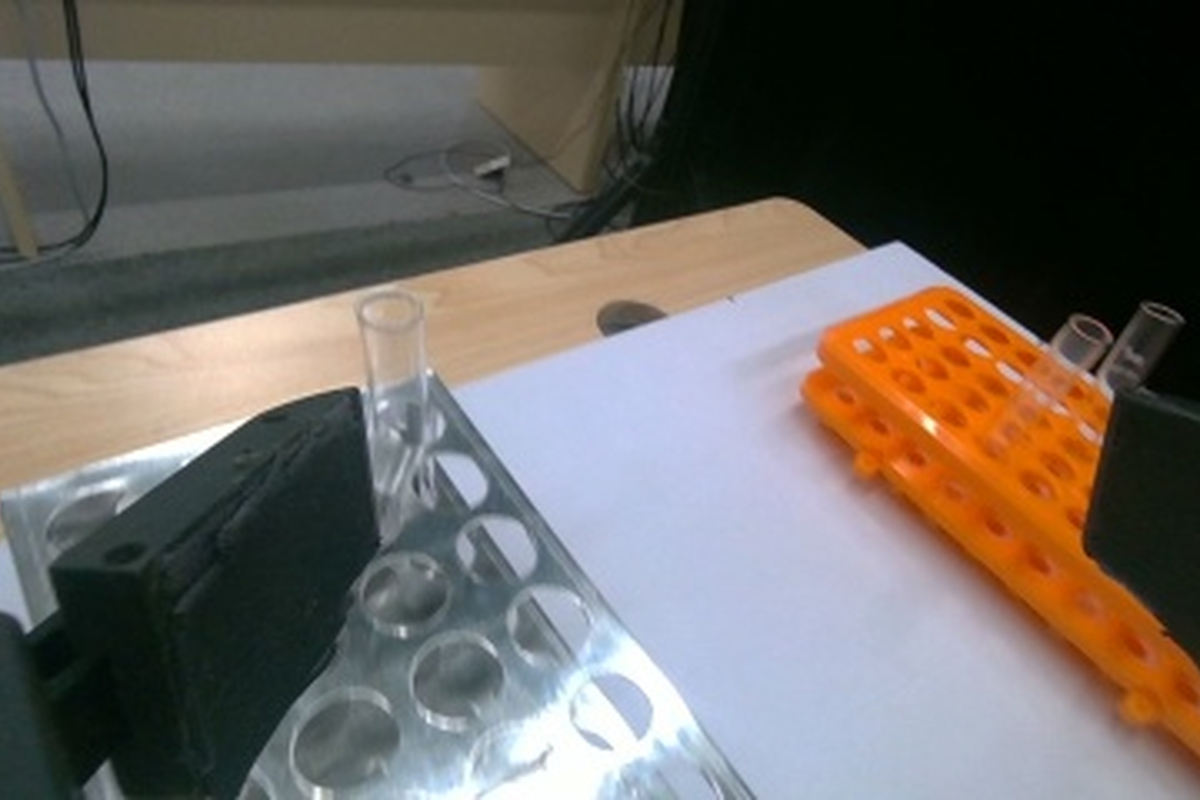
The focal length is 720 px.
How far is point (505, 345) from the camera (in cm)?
37.1
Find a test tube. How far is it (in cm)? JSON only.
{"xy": [1155, 325], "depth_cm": 28.3}
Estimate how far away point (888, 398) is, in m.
0.316
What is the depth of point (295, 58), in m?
1.293
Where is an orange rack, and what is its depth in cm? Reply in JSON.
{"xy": [985, 451], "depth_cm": 30.0}
